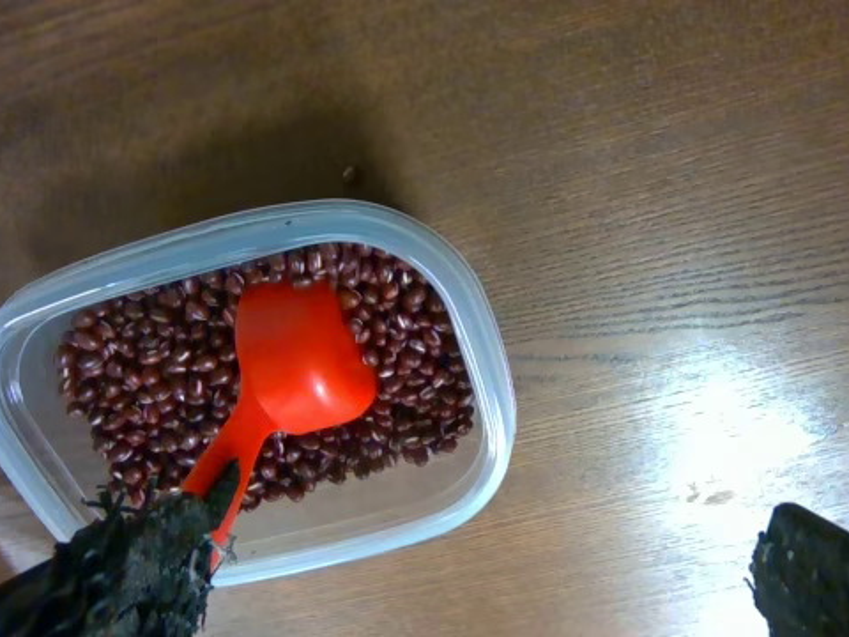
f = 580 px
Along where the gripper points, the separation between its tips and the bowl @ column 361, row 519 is 3.3 inches.
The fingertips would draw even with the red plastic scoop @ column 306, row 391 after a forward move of 3.3 inches.
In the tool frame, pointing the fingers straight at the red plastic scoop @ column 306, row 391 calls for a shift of 2.3 inches to the left and 1.1 inches down.
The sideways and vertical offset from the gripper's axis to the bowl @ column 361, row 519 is 1.8 inches to the left and 3.1 inches down.
